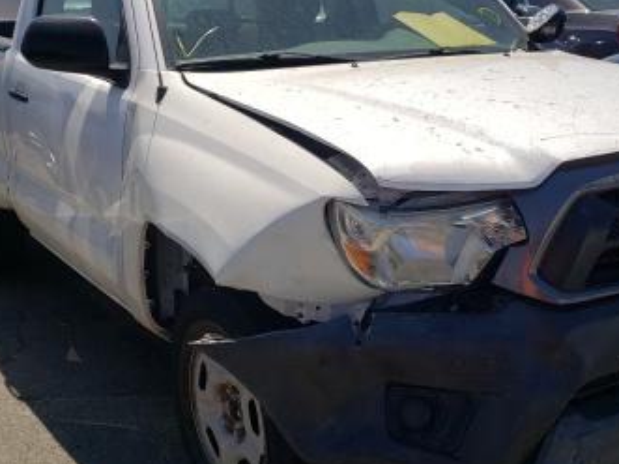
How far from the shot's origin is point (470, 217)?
8.20 feet

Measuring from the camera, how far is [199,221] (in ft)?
9.56

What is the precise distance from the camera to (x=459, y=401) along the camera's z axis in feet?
7.99

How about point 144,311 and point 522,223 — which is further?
point 144,311

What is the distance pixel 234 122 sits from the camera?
117 inches

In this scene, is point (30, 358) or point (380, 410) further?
point (30, 358)

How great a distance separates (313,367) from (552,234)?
0.68 m

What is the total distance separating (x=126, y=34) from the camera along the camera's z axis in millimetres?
3684

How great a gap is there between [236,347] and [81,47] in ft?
4.30

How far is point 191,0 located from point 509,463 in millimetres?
2100

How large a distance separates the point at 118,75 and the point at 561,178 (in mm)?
1738

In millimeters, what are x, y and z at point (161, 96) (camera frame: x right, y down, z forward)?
(-479, -442, 3333)

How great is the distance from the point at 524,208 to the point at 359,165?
0.42 meters

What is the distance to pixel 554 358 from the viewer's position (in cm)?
238

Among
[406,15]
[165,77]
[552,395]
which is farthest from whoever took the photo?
[406,15]

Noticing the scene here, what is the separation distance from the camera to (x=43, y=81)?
4274 millimetres

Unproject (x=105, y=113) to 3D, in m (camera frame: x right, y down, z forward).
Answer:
(-0.72, -0.42, 3.63)

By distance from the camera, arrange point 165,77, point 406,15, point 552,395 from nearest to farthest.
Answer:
point 552,395 < point 165,77 < point 406,15

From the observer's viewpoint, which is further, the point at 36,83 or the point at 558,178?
the point at 36,83

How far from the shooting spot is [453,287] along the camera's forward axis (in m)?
2.50

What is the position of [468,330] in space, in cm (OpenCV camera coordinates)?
(38, 24, 241)

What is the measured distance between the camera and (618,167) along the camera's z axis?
8.43 feet

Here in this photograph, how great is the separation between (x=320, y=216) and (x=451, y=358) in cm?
49
